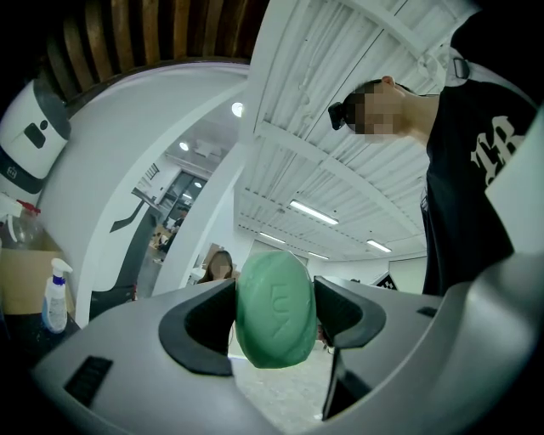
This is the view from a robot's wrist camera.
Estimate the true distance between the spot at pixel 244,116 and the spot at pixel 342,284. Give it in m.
Best guess: 1.79 m.
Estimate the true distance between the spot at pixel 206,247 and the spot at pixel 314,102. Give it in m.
Best guess: 6.35 m.
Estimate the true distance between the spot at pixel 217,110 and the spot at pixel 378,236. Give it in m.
Best guess: 6.93 m.
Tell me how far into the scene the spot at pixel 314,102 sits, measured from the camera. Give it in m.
Somewhere near 1.15 m.
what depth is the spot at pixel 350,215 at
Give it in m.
It's roughly 2.86 m from the lens.
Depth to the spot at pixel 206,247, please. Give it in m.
5.53 m.
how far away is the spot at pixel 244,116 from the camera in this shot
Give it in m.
Maybe 1.30 m.
